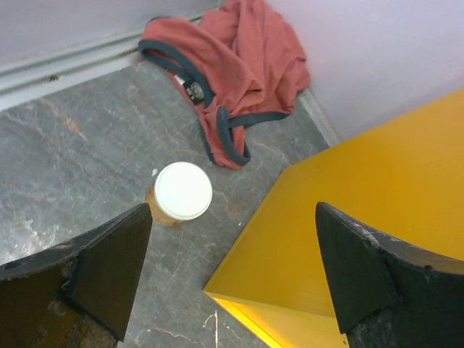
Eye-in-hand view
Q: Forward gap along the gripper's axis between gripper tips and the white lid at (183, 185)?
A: 112 millimeters
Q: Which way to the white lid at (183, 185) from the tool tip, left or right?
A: Left
